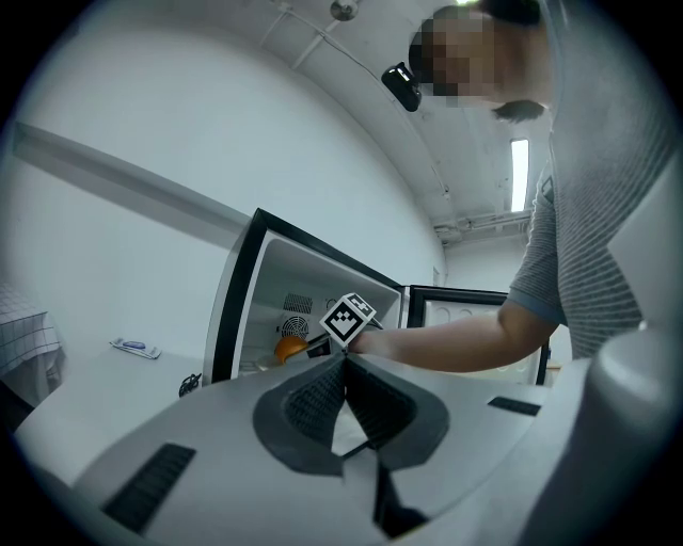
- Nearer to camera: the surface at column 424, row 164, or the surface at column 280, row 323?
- The surface at column 280, row 323.
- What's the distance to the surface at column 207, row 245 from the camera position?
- 0.67 metres.
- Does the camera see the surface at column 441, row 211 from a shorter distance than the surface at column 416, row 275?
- No.
